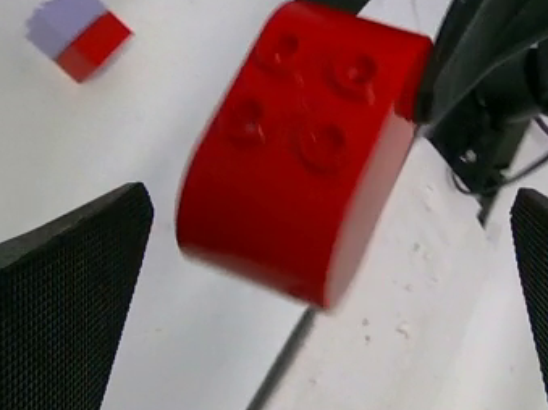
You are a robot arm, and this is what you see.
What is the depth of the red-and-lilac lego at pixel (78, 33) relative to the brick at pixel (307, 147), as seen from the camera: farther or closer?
farther
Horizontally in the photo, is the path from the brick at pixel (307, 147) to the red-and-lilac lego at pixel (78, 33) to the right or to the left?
left
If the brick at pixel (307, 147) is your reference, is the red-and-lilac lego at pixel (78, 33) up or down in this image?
up
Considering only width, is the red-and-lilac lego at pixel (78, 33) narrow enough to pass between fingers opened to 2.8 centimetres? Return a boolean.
false
